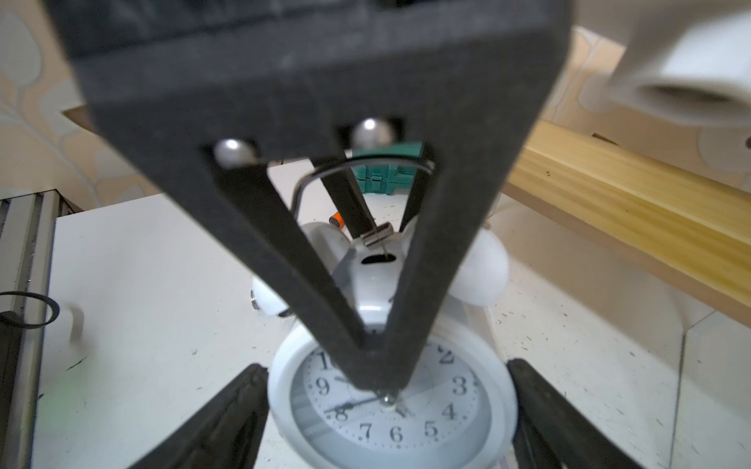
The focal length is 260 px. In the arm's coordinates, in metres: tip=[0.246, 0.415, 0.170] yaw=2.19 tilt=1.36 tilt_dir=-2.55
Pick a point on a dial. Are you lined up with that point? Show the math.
Dial: at (389, 421)
Going straight down, the gripper lands at: (383, 379)
Offset right in the picture ~ 0.004 m
Offset up in the picture ~ -0.009 m
Picture right, in the arm's axes = (cos(yaw), sin(yaw)) = (cos(2.19), sin(2.19)) = (-0.580, 0.814)
Picture up, in the arm's axes = (-sin(yaw), cos(yaw)) = (-0.814, -0.580)
Move = offset right * picture right + offset up * picture up = 0.004 * (-0.580, 0.814) + (-0.009) * (-0.814, -0.580) = (0.005, 0.008) m
Target = tip + move = (0.246, 0.415) + (0.005, 0.008) = (0.251, 0.423) m
Length of the move = sqrt(0.005**2 + 0.008**2) = 0.009 m
Lined up (within 0.02 m)? 0.009 < 0.02, so yes
